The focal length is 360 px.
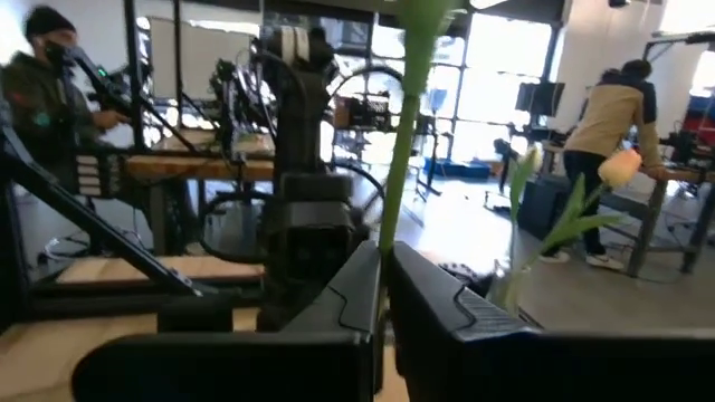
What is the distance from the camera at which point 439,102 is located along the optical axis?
15.548ft

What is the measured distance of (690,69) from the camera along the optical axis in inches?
129.80

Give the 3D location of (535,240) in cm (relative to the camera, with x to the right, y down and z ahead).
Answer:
(161.4, 39.0, 322.3)

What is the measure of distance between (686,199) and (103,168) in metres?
4.076

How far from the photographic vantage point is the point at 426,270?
0.272ft

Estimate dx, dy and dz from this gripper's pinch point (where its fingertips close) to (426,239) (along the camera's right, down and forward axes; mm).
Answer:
(585, 339, 2944)

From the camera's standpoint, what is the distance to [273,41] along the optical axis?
399 millimetres

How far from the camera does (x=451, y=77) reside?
4681 mm

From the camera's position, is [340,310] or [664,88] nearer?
[340,310]

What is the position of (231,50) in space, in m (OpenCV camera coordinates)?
(-1.148, -1.360, 3.346)

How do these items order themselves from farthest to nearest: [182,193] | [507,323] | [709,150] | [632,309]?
[709,150]
[632,309]
[182,193]
[507,323]

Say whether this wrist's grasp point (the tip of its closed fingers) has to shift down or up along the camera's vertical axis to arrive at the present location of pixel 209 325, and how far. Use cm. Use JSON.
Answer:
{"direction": "down", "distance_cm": 5.8}

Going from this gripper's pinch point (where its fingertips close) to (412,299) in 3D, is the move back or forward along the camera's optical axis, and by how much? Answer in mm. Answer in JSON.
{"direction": "back", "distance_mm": 32}

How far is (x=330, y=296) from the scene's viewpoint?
7.0cm

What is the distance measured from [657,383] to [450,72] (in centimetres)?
505.6

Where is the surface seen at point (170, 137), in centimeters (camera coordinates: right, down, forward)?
(-87.0, -27.8, 169.2)

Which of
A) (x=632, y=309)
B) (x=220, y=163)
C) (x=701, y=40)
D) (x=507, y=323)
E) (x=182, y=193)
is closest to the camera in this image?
(x=507, y=323)

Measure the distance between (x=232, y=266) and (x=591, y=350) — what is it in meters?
0.693

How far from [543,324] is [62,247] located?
8.857ft

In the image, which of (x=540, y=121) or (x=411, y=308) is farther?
(x=540, y=121)

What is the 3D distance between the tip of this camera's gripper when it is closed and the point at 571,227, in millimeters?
433

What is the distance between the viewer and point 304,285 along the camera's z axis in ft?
0.804

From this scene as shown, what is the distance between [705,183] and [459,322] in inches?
139.57

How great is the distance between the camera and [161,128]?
1.603 m

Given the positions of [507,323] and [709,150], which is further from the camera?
[709,150]

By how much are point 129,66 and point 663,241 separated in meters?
3.765

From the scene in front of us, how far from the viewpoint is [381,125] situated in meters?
3.900
